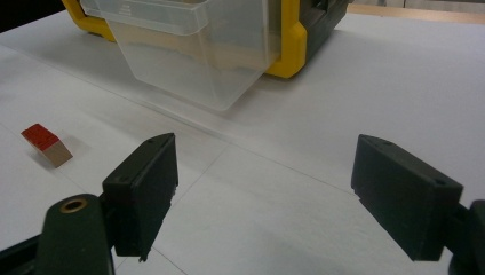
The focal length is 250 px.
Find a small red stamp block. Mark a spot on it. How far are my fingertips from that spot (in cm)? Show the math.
Where the fingertips would meet: at (261, 151), depth ≈ 11.2 cm
Small red stamp block: at (45, 140), depth ≈ 19.3 cm
Forward = object depth − fingertip depth = 19.3 − 11.2 = 8.1 cm
Right of the fingertips ≈ -16.3 cm
Down from the fingertips ≈ -0.4 cm
Total distance = √(forward² + right² + down²) = √(8.1² + (-16.3)² + (-0.4)²) = 18.2 cm
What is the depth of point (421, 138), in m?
0.188
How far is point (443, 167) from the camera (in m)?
0.168
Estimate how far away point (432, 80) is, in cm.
23.4
